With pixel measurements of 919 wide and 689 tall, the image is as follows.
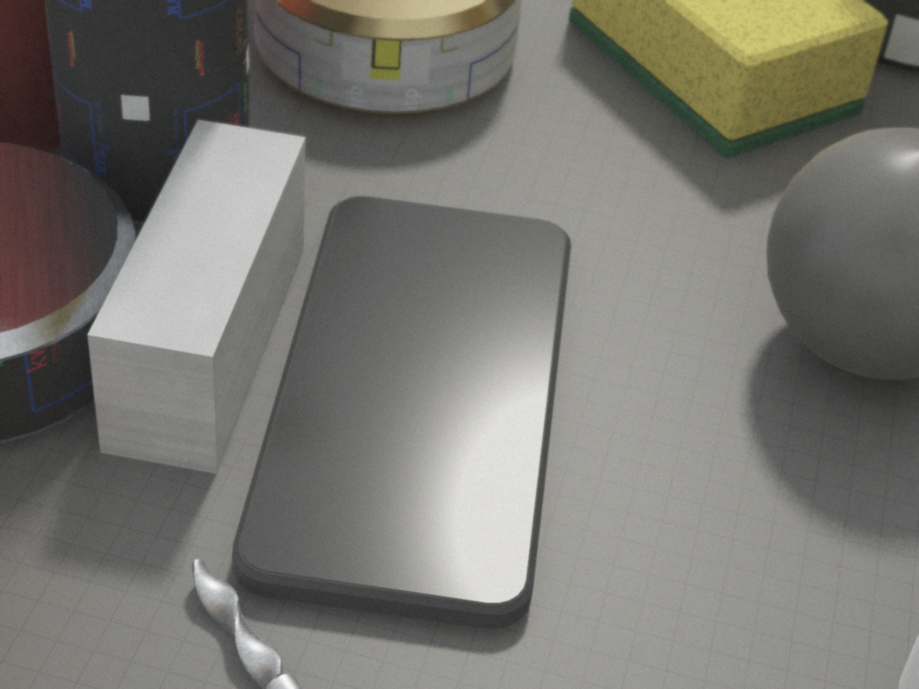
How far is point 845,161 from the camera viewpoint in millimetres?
410

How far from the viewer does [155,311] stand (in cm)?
38.0

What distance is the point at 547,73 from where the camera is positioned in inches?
21.06

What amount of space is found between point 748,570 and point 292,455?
0.365 ft

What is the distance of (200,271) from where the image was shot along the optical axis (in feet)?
1.285

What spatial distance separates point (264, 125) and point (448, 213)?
7.5 centimetres

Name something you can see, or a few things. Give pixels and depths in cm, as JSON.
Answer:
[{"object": "phone", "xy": [413, 418], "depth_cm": 40.4}, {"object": "block", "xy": [199, 298], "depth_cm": 38.5}]

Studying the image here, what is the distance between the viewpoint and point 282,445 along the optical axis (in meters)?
0.394

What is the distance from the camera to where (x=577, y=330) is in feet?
1.458

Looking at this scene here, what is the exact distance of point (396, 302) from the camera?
0.435 meters

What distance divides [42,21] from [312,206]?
91mm

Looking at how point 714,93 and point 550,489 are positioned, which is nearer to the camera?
point 550,489

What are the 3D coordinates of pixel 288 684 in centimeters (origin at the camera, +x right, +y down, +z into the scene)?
(-3.6, 7.1, 34.5)

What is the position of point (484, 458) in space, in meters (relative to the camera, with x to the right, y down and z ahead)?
(0.006, 0.027, 0.396)

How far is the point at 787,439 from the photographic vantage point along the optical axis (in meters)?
0.420

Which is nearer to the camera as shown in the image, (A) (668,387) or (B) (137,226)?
(A) (668,387)

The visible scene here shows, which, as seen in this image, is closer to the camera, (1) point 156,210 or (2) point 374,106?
(1) point 156,210

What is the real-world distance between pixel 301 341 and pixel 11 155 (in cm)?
9.0
